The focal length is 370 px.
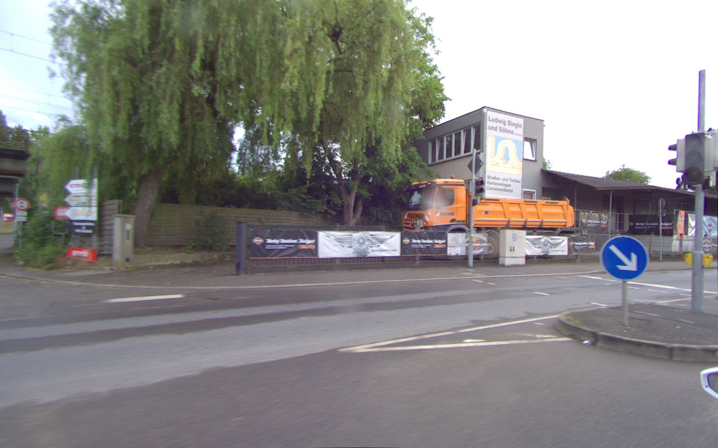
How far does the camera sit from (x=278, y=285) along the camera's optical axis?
8624mm

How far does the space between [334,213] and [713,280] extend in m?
17.2

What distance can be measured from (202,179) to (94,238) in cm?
886

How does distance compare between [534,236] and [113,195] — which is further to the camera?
[534,236]

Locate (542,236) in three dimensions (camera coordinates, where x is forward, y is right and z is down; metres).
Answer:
(16.13, 7.94, 0.42)

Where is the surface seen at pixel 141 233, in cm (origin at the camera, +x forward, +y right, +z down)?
(1432, -857, 27)

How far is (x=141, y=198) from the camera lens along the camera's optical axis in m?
14.2

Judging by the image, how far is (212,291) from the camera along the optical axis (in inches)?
317

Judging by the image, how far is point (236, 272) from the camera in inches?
405

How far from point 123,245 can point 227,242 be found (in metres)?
4.46

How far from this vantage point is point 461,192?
15.6 metres

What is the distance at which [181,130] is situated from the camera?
12.5 metres

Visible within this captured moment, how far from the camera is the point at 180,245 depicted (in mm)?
15970

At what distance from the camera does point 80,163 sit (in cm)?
1378

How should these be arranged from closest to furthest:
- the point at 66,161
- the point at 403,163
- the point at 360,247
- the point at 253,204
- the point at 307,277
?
the point at 307,277
the point at 360,247
the point at 66,161
the point at 253,204
the point at 403,163

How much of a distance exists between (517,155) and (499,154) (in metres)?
1.60

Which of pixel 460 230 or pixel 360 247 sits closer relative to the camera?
pixel 360 247

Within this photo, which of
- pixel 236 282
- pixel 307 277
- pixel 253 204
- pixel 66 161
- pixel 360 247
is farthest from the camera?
pixel 253 204

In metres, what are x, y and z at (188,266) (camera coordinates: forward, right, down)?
(12.52, -5.90, 1.31)

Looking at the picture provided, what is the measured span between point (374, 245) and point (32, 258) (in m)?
13.7

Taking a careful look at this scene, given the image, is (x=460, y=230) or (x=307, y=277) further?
(x=460, y=230)

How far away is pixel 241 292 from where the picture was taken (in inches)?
308

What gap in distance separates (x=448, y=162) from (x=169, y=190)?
654 inches
